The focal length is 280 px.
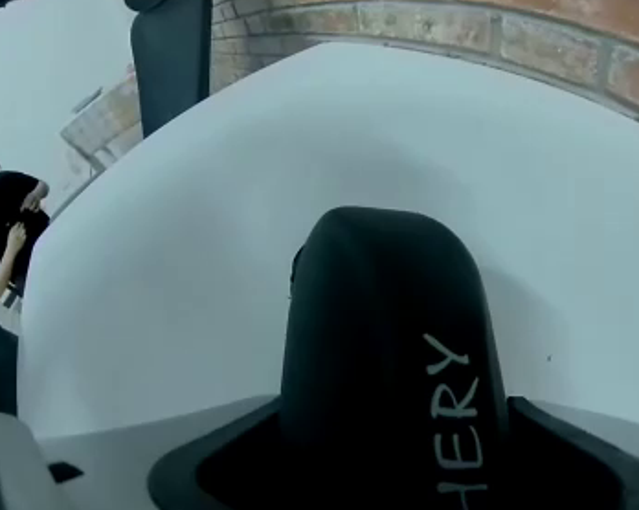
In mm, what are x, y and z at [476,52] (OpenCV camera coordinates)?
(174, -253, 258)

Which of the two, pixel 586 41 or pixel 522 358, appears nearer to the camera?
pixel 522 358

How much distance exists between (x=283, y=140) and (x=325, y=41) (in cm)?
37.9

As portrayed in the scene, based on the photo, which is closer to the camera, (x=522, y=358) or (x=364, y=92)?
(x=522, y=358)

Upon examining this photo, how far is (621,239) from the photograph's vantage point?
10.1 cm

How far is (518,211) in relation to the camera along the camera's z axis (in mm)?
137

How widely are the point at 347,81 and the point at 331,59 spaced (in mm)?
116

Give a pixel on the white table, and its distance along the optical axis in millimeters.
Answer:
[584, 255], 107 millimeters

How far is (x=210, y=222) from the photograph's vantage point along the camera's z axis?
0.22m

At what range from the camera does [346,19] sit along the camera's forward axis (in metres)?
0.40

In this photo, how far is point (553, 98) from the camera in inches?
7.55

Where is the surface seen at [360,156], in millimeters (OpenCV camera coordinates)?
(30, -77, 210)

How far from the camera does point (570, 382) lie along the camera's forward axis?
0.264 ft

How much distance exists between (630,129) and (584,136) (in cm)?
6.6

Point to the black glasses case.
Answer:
(388, 439)

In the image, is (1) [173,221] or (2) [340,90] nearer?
(1) [173,221]

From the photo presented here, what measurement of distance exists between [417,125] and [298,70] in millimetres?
264

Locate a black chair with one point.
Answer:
(173, 17)

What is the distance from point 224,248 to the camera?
0.20 m

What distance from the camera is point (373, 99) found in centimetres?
26.3
